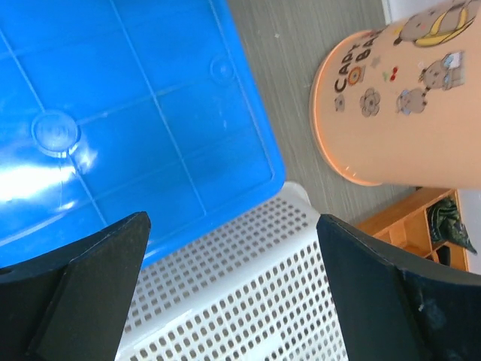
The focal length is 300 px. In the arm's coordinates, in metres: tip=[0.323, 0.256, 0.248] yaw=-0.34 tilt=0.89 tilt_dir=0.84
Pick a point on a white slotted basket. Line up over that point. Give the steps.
White slotted basket: at (243, 293)
Where the gripper would land: (179, 197)
Gap right in the image ~ 0.061 m
Gap up in the image ~ -0.096 m
Image right, in the arm's axes = (cos(yaw), sin(yaw)) = (cos(-0.34), sin(-0.34)) = (0.943, -0.333)
Image up, in the arm's axes = (-sin(yaw), cos(yaw)) = (0.333, 0.943)
Move = gap right * image right + gap up * image up = 0.061 * (0.943, -0.333) + (-0.096) * (0.333, 0.943) = (0.026, -0.111) m
New position = tip + move = (0.323, 0.256) + (0.026, -0.111) = (0.349, 0.145) m
Length of the move = sqrt(0.026**2 + (-0.111)**2) = 0.114 m
Lined up before the move (within 0.02 m)? 0.114 >= 0.02, so no
